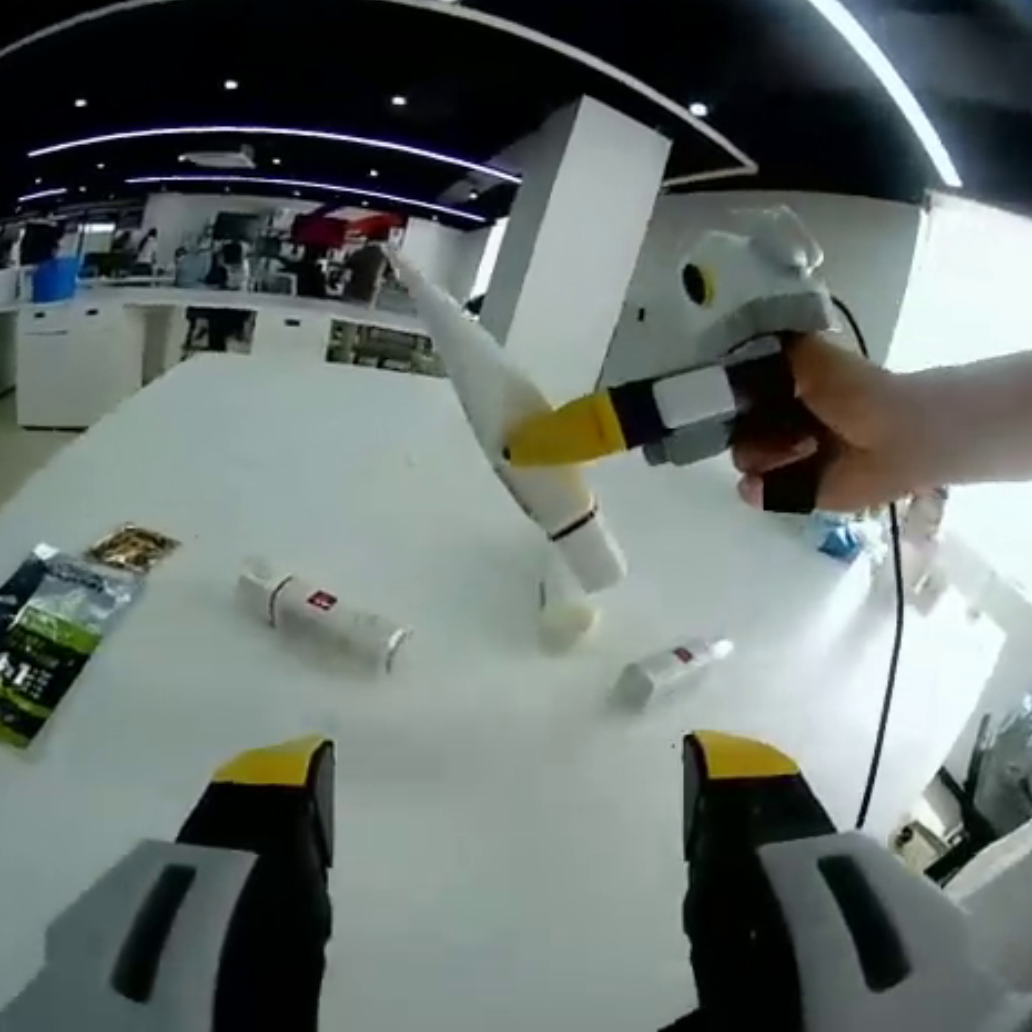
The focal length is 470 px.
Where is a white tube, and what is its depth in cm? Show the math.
Location: (496, 393)
Edge pixels: (473, 431), (543, 398)
Span in the image = √((543 - 473)² + (431 - 398)²) = 77 px
Real span ≈ 3.5 cm
Depth = focal length × real span / span in the image = 470 × 3.5 / 77 = 21.4 cm
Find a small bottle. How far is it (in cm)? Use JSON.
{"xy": [664, 671], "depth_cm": 28.8}
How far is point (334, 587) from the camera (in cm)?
32.2
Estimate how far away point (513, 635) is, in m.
0.33
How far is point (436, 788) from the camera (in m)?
0.20
